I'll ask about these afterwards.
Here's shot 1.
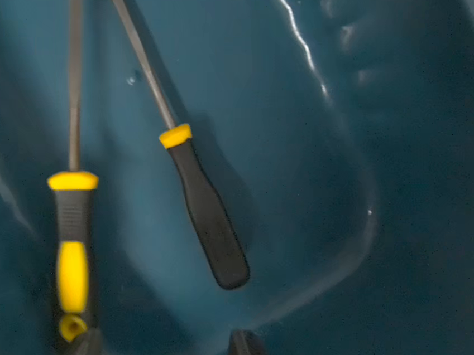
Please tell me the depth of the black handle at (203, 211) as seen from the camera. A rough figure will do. 15 cm.
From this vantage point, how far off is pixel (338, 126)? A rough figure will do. 16 cm.
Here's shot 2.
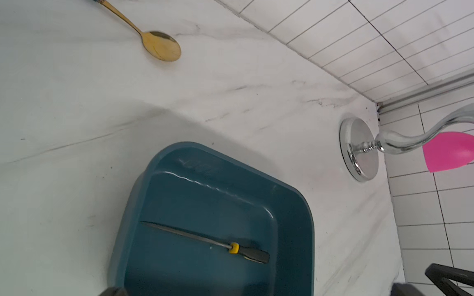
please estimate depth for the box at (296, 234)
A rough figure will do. 39 cm.
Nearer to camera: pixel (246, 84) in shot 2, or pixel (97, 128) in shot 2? Pixel (97, 128) in shot 2.
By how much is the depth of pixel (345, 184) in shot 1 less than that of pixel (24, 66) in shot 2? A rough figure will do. 10 cm.
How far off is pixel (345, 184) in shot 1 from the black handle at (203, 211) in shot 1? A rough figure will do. 6 cm.
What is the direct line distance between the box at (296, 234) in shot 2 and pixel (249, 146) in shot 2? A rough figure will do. 14 cm.
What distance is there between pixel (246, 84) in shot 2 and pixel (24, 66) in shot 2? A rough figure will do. 29 cm.
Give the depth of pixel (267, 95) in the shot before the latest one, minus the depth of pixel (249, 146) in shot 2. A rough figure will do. -28 cm.
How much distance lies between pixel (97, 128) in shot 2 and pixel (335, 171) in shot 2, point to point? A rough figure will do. 47 cm.
